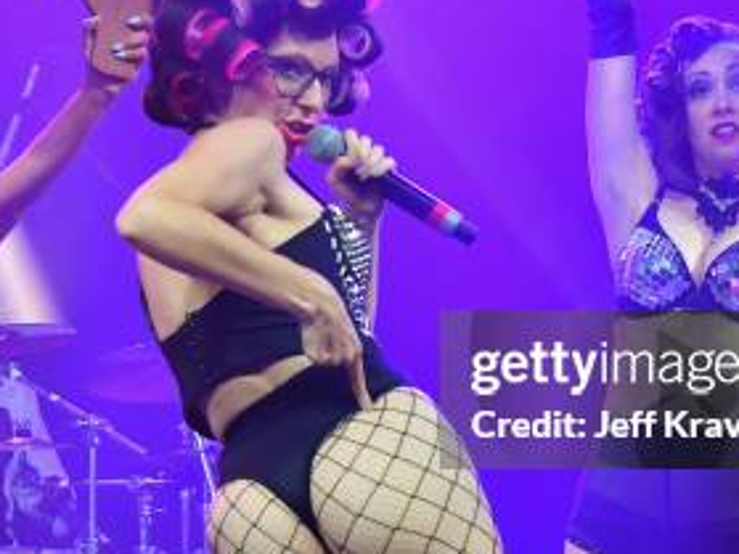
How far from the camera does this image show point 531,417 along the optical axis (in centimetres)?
420

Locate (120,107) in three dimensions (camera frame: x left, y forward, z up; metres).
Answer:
(0.56, 4.26, 0.38)

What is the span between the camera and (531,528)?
13.7 ft

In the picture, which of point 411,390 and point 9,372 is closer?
point 411,390

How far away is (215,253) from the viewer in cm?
318

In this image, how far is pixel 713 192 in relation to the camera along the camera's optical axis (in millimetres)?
4181

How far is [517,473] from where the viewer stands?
4193mm

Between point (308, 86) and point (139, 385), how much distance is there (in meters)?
0.92

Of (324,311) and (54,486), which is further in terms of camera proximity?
(54,486)

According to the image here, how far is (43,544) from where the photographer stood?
4205mm

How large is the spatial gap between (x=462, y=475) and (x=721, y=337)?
1.16m

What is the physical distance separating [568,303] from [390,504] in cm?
127

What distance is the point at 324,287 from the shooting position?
10.6 feet

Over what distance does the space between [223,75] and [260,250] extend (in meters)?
0.53

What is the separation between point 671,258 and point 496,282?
1.26ft

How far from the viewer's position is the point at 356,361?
3212mm

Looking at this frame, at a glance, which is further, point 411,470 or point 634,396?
point 634,396

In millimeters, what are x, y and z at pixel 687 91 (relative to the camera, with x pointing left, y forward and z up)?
(-695, 4222, 406)

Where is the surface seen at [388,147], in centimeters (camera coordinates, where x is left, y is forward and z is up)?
(-4, 434, 29)

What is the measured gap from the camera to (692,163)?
13.8ft

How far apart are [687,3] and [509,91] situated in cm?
44
